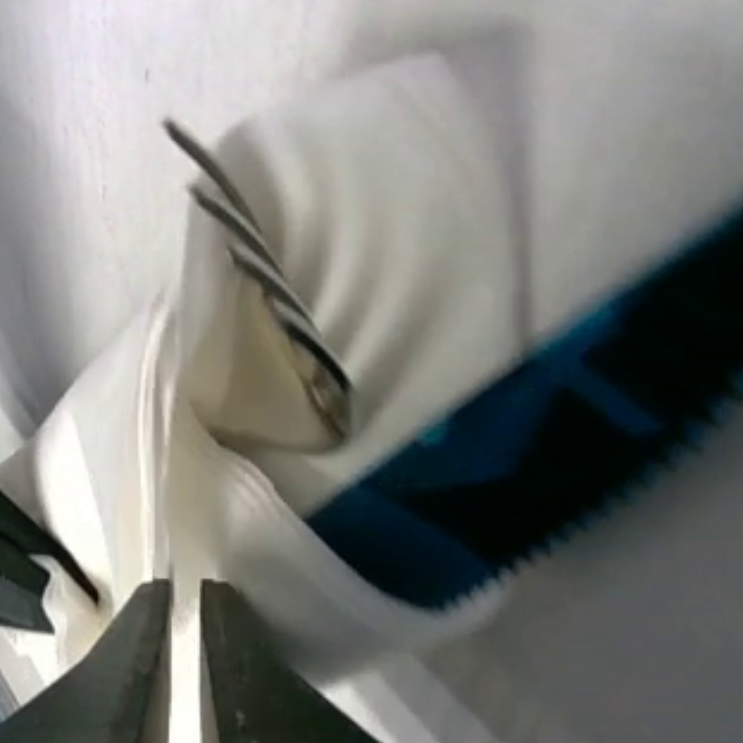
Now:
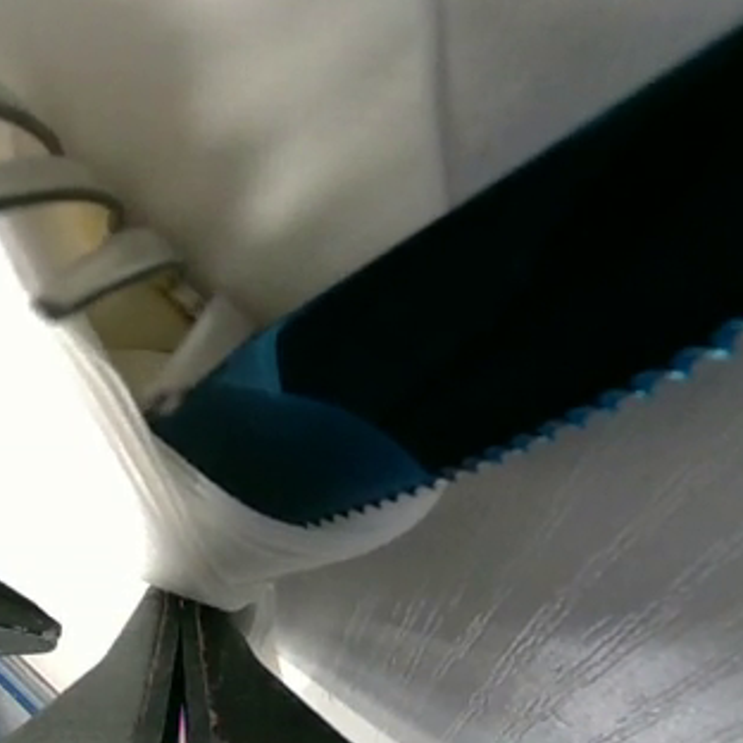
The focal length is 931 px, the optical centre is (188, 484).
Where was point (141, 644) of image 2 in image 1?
on the gripper
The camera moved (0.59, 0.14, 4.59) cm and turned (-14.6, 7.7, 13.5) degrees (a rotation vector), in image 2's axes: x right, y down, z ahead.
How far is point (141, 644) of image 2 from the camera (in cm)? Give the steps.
Same point in image 1: it moves with the camera, so can't triangulate
Depth ≈ 11.2 cm
